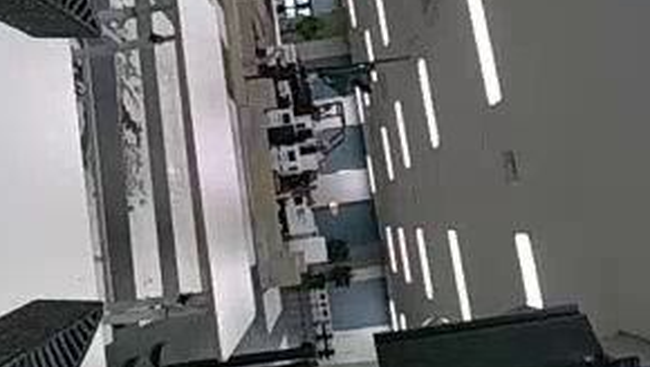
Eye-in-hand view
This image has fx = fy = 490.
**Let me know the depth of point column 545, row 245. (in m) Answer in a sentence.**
I'd estimate 3.96 m.

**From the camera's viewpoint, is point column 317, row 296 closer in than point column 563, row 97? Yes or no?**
No

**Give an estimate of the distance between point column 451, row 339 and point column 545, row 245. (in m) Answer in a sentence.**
My estimate is 2.56 m.

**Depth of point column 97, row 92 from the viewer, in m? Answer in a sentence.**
It's about 2.36 m away.

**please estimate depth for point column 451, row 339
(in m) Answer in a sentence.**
The depth is 1.73 m.

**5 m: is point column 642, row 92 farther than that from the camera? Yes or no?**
No

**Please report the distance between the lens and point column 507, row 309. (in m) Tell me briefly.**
Approximately 4.91 m.

